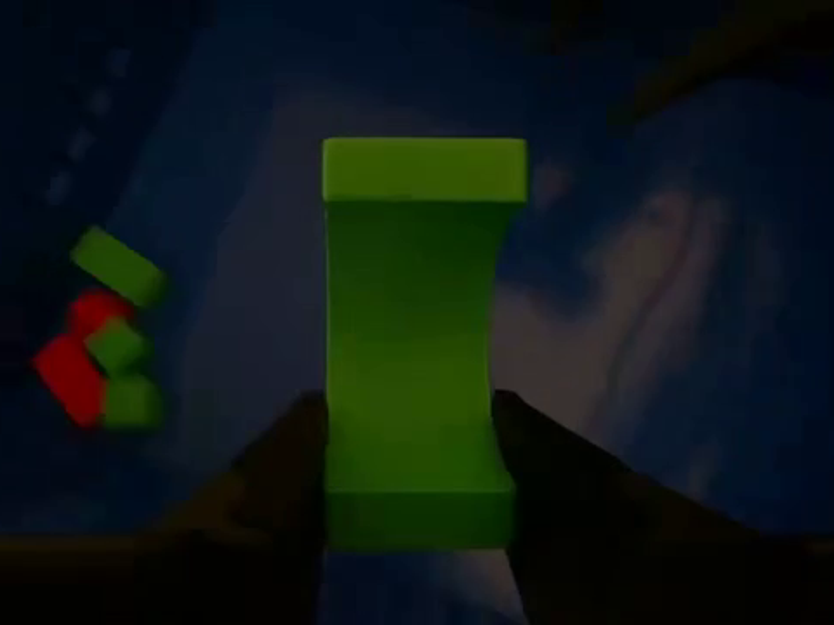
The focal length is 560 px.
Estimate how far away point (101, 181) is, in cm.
39.3
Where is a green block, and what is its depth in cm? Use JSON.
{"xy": [424, 339], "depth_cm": 9.6}
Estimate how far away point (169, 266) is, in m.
0.403
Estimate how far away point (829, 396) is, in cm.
33.9
